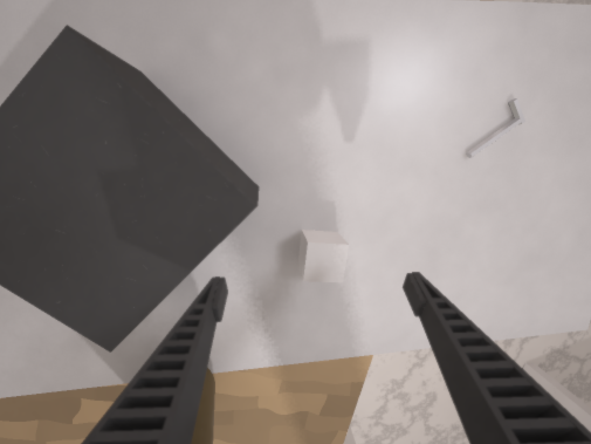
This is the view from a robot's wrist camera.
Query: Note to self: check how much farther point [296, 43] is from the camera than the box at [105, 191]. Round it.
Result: 5 cm
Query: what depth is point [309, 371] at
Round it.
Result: 23 cm
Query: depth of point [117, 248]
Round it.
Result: 12 cm
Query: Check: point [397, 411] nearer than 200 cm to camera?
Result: yes
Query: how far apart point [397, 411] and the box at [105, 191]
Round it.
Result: 147 cm
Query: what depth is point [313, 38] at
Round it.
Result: 16 cm
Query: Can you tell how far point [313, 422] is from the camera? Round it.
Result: 25 cm
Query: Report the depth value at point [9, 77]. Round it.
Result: 15 cm
